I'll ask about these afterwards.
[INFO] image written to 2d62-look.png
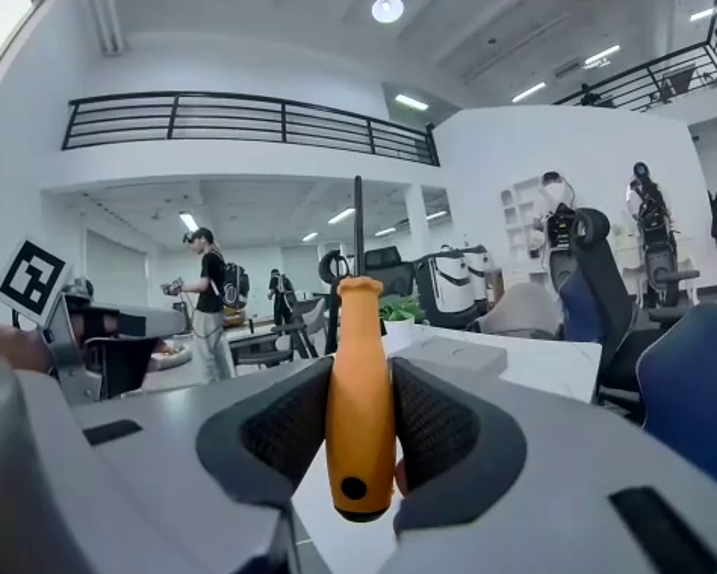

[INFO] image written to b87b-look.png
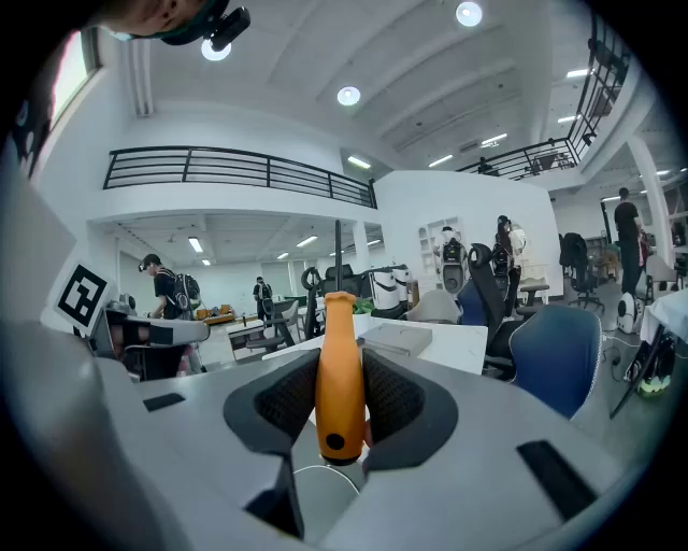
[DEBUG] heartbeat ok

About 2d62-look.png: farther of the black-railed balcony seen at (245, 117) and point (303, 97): point (303, 97)
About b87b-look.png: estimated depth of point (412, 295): 3.25 metres
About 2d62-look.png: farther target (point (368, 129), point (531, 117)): point (368, 129)
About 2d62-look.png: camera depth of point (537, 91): 3.84 metres
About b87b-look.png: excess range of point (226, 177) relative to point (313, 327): 1.15 metres
